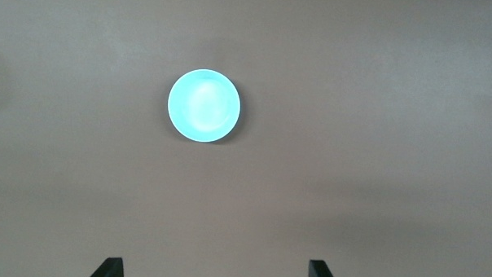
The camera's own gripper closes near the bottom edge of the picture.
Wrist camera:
Query: Suppose you drive the end effector forward by 600 millimetres. Would you still come up short of the blue bowl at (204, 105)? (Y/N)
Result: N
Query: You're trying to reach the blue bowl. Move left or right?
Result: left
